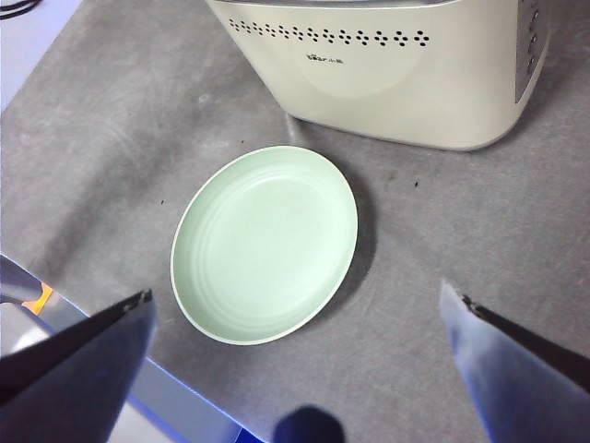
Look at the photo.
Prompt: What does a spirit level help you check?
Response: Whether a surface is level

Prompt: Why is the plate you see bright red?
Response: The plate isn't red; it is pale green.

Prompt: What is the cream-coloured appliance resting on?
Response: It is resting on the grey surface.

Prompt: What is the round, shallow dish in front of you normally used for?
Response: Serving or holding food

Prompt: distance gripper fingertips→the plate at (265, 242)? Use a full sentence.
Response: The straight-line distance between the gripper tips and the plate at (265, 242) is 28.0 centimetres.

